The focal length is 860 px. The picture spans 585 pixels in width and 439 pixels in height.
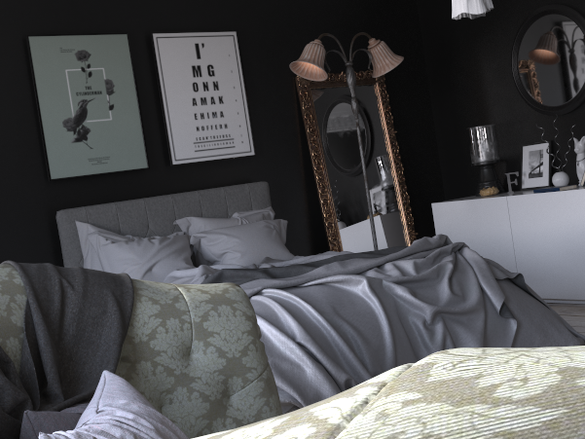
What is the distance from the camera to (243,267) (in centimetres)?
572

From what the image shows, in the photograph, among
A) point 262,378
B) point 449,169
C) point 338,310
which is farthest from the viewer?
point 449,169

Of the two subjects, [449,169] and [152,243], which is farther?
[449,169]

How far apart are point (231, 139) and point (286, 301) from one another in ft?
9.75

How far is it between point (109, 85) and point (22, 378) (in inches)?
191

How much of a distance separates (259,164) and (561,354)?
23.2ft

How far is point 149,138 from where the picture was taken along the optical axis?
6.89 metres

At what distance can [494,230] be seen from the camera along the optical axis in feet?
23.3

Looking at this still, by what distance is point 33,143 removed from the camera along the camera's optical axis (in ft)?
21.1

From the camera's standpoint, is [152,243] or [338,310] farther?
[152,243]

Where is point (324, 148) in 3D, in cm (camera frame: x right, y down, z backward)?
(29, -63, -768)

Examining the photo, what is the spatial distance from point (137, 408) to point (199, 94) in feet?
18.2

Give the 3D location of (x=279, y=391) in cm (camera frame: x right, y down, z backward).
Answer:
(-6, 81, -407)

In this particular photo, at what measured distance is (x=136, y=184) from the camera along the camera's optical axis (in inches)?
269

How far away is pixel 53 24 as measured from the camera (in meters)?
6.53

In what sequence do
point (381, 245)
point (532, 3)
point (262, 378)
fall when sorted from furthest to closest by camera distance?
point (381, 245) → point (532, 3) → point (262, 378)

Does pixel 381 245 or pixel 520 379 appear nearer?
pixel 520 379

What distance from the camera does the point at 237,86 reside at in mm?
7279

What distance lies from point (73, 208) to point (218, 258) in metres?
1.11

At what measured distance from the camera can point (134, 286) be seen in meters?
2.58

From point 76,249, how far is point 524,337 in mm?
3286

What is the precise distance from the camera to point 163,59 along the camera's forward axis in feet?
22.7

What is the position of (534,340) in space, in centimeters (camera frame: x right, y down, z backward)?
(139, 69, -490)
